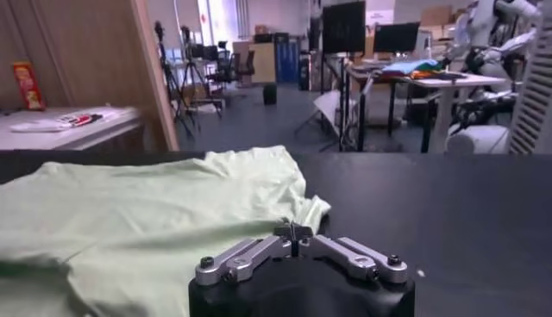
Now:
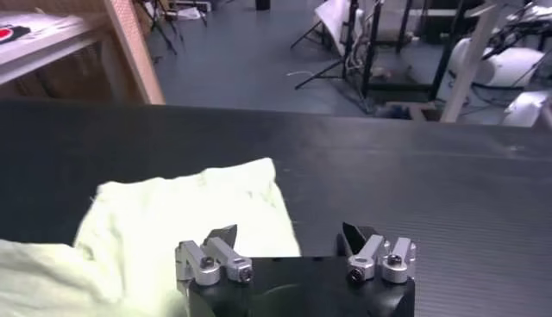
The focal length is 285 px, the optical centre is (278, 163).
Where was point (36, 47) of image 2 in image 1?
[104, 127]
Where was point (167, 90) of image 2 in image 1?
hidden
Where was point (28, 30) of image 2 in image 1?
[101, 116]
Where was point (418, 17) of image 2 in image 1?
[405, 105]
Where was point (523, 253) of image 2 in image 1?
[403, 203]
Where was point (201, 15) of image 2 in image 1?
[217, 110]
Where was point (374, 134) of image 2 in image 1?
[332, 160]
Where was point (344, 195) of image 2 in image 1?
[309, 185]
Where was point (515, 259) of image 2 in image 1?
[398, 205]
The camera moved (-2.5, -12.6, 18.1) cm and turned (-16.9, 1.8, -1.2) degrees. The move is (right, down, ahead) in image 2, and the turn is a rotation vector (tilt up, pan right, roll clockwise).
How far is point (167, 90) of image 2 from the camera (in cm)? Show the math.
Same point in image 1: hidden, so can't triangulate
Depth ~ 231.0 cm
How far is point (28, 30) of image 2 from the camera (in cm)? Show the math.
Same point in image 1: (101, 116)
Lens distortion: small
With the camera's turn undone = (101, 116) rotated by (16.9, -1.8, 1.2) degrees = (71, 16)
Disparity in x = 71 - 28 = 43 px
Pixels from centre = 71 - 278 = -207 px
Depth = (focal length * move right - pixels from centre * move ahead) / disparity = (285 * (-2.5) - (-207) * 18.1) / 43 = (-712.5 - (-3746.7)) / 43 = 3034.2 / 43 = 70.6 cm
